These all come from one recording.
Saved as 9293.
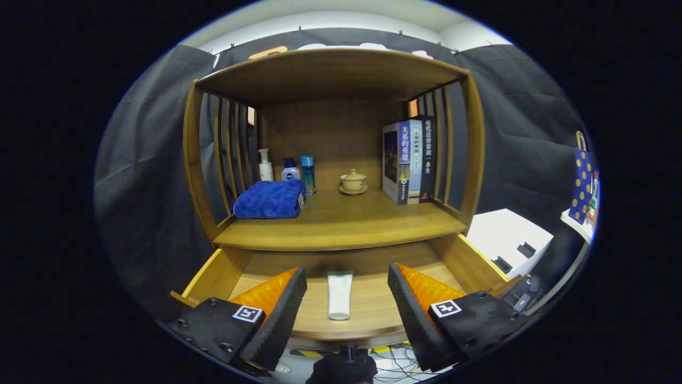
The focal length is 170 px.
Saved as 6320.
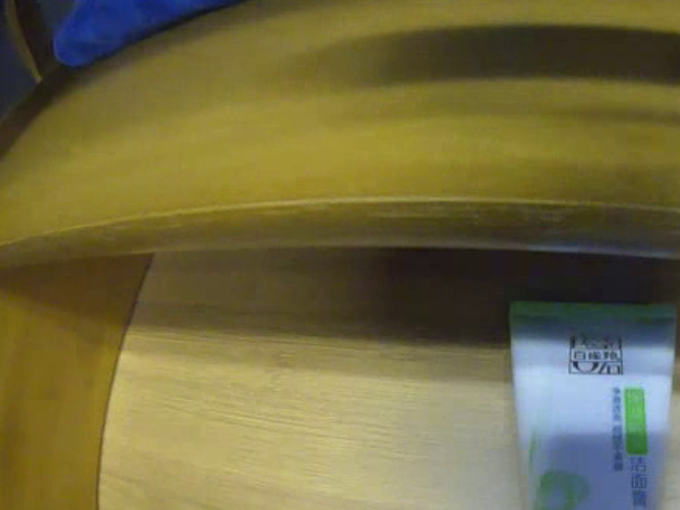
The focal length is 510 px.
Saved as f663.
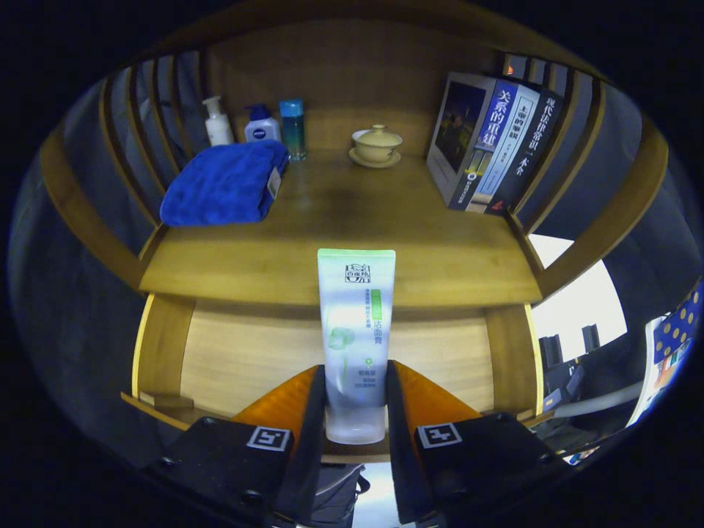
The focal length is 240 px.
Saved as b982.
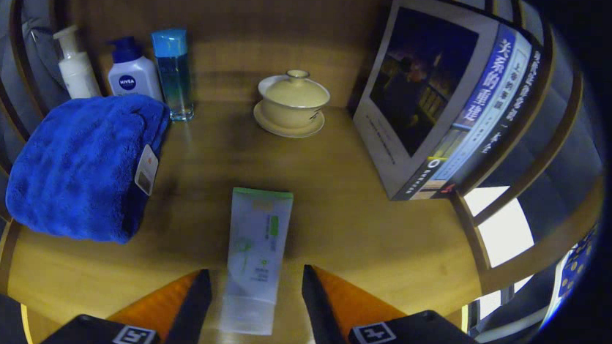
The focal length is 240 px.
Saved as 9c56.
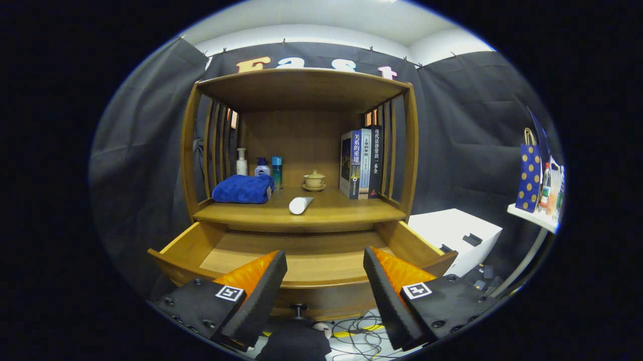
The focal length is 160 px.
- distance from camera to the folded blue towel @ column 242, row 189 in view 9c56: 0.451 m.
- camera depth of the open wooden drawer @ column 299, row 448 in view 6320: 0.175 m.
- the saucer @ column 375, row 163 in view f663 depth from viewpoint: 0.421 m.
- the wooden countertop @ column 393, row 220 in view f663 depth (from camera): 0.350 m.
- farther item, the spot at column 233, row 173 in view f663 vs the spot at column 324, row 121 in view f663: The spot at column 324, row 121 in view f663.
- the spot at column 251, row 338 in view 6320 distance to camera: 0.206 m.
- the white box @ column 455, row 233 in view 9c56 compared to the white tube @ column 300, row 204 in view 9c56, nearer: The white tube.
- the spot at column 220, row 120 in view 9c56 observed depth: 0.503 m.
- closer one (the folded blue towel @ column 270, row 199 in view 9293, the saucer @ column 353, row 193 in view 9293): The folded blue towel.
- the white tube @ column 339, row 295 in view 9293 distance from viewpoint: 0.291 m.
